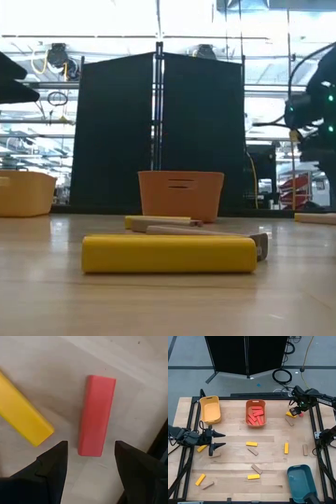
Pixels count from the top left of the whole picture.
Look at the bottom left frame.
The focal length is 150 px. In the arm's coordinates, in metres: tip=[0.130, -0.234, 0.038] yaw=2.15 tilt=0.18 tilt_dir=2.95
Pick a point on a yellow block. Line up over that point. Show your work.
Yellow block: pixel (11, 404)
Going straight down, the gripper lands at: (85, 431)
Error right in the image ~ -0.063 m
Error up in the image ~ 0.026 m
Image right, in the arm's axes = (cos(yaw), sin(yaw)) = (cos(2.15), sin(2.15)) = (-0.547, 0.837)
Image up, in the arm's axes = (-sin(yaw), cos(yaw)) = (-0.837, -0.547)
Move = error right * image right + error up * image up = -0.063 * (-0.547, 0.837) + 0.026 * (-0.837, -0.547) = (0.013, -0.067) m
Target = tip + move = (0.130, -0.234) + (0.013, -0.067) = (0.143, -0.301) m
Length of the move = sqrt(0.013**2 + (-0.067)**2) = 0.068 m
Lined up already (within 0.02 m)? 0.068 >= 0.02, so no
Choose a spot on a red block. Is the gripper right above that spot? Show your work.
Red block: pixel (97, 415)
Going straight down, the gripper lands at: (85, 431)
Error right in the image ~ 0.010 m
Error up in the image ~ 0.016 m
Image right, in the arm's axes = (cos(yaw), sin(yaw)) = (cos(2.15), sin(2.15)) = (-0.547, 0.837)
Image up, in the arm's axes = (-sin(yaw), cos(yaw)) = (-0.837, -0.547)
Move = error right * image right + error up * image up = 0.010 * (-0.547, 0.837) + 0.016 * (-0.837, -0.547) = (-0.019, 0.000) m
Target = tip + move = (0.130, -0.234) + (-0.019, 0.000) = (0.111, -0.234) m
Length of the move = sqrt((-0.019)**2 + 0.000**2) = 0.019 m
Lined up (within 0.02 m)? 0.019 < 0.02, so yes
